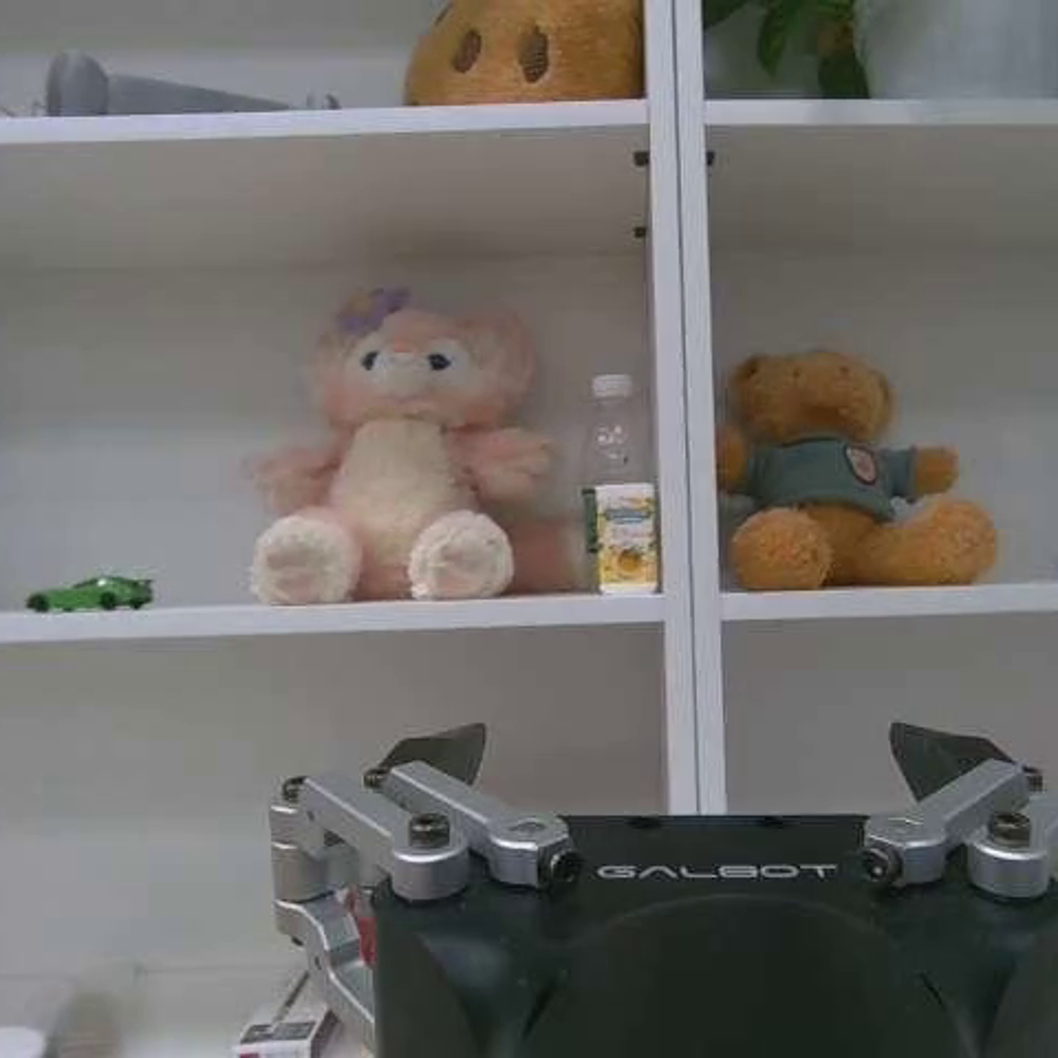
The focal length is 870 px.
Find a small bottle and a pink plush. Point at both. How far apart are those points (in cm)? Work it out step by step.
Small bottle: pixel (620, 494), depth ≈ 62.4 cm
Pink plush: pixel (384, 519), depth ≈ 67.3 cm
Gap in the image plane ≈ 18.6 cm
Depth gap = 67.3 − 62.4 = 4.9 cm
Straight-line distance = √(gap in the image plane² + depth gap²) = √(18.6² + 4.9²) = 19.2 cm
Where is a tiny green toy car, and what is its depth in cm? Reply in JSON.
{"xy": [104, 594], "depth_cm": 62.0}
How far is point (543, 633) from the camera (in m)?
0.823
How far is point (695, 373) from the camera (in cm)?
59.7
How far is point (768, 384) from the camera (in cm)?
76.7
